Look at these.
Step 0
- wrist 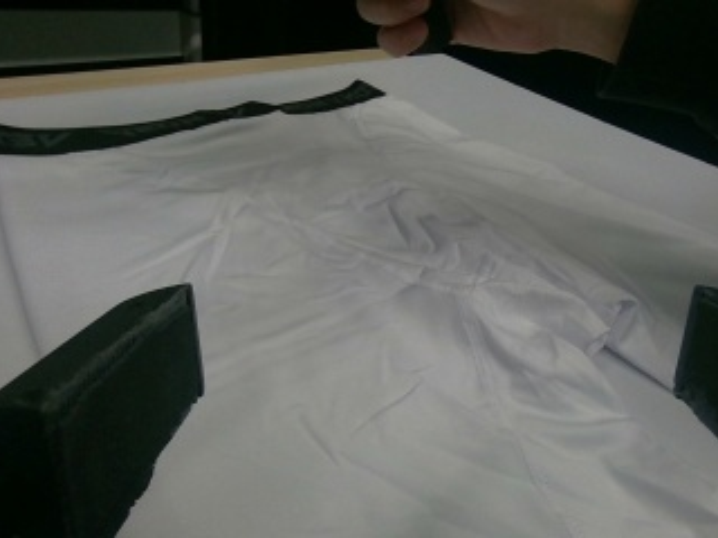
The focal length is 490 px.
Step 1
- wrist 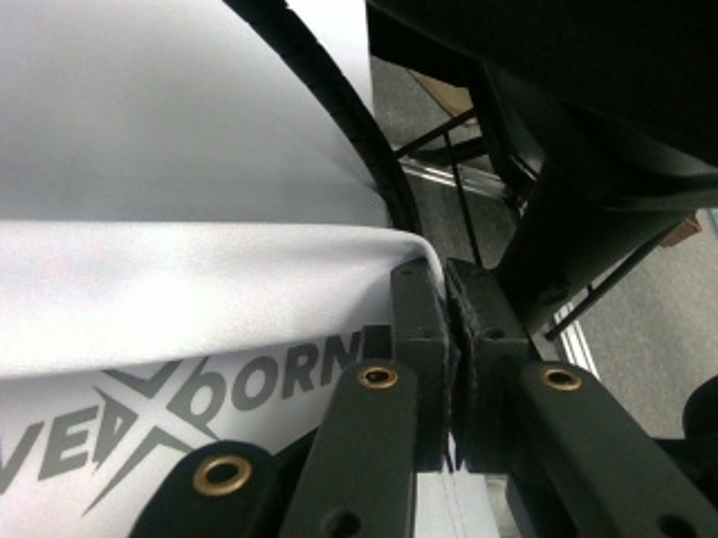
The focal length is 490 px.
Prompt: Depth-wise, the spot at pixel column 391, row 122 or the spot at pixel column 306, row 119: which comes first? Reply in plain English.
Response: The spot at pixel column 306, row 119 is nearer the lens.

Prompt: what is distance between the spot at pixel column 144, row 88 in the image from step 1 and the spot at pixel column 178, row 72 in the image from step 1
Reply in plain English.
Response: Close to 1.5 centimeters.

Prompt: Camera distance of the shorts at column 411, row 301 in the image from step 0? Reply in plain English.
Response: Somewhere near 24.9 centimeters.

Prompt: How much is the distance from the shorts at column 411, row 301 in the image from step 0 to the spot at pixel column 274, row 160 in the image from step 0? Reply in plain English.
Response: About 15.7 centimeters, straight-line.

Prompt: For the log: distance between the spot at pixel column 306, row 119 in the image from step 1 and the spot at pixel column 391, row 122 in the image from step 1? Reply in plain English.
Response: Around 124.7 centimeters.

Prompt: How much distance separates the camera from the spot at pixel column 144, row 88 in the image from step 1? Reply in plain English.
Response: 16.1 centimeters.

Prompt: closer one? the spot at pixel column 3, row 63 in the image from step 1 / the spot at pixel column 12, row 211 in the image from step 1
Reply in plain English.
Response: Closer: the spot at pixel column 12, row 211 in the image from step 1

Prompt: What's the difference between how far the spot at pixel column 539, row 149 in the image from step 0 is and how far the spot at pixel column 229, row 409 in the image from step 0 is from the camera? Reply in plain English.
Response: The spot at pixel column 539, row 149 in the image from step 0 is farther by 26.2 centimeters.

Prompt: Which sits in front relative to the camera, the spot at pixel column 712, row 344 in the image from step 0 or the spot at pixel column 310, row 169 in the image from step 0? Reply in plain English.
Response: Should be the spot at pixel column 712, row 344 in the image from step 0.

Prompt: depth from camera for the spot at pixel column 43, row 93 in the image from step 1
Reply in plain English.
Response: I'd say 14.5 centimeters.

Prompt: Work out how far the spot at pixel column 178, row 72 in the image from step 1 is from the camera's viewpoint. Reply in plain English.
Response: 17.1 centimeters or so.

